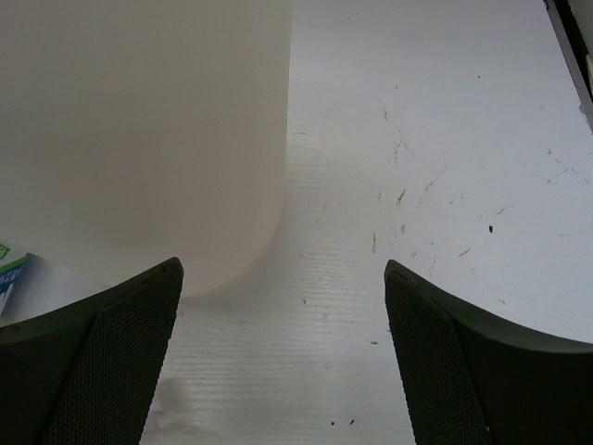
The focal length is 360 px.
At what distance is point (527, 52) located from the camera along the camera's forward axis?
334 millimetres

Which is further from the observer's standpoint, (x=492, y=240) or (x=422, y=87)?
(x=422, y=87)

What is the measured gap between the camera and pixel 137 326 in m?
0.11

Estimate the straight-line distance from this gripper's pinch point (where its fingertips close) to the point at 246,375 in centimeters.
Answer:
10.9

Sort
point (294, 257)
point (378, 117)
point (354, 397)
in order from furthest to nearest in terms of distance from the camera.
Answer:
1. point (378, 117)
2. point (294, 257)
3. point (354, 397)

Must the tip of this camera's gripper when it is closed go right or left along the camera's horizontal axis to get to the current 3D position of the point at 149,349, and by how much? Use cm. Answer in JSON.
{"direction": "left", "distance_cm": 4.1}

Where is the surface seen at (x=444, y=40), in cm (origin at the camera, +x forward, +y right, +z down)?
(34.1, 14.0, -17.8)

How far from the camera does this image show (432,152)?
290 mm

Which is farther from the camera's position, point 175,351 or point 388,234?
point 388,234

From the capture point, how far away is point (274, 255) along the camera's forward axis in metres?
0.26

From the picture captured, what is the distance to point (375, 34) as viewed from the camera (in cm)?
34.5

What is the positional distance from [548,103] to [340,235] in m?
0.22

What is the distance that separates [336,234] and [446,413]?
0.18m

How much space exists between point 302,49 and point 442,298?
11.92 inches

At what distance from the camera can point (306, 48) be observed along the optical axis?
33.7 centimetres

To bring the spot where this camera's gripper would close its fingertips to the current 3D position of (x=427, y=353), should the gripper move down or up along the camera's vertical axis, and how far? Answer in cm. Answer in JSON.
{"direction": "down", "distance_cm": 1.8}

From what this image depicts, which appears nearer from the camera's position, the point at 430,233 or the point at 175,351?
the point at 175,351

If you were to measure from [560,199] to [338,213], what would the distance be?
0.17m

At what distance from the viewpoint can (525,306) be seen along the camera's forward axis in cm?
24.0

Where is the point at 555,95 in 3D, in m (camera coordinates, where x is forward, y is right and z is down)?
(0.313, 0.226, -0.116)

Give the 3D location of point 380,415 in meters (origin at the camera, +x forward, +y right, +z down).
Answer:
(0.215, 0.050, 0.112)

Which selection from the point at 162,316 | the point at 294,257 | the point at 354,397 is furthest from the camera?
the point at 294,257

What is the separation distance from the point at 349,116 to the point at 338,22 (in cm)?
11.6

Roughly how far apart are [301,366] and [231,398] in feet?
0.15

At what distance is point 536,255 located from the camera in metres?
0.26

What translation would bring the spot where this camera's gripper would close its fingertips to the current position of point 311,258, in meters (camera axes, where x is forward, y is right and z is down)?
(0.106, 0.017, 0.005)

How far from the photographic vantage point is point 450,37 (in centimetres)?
34.3
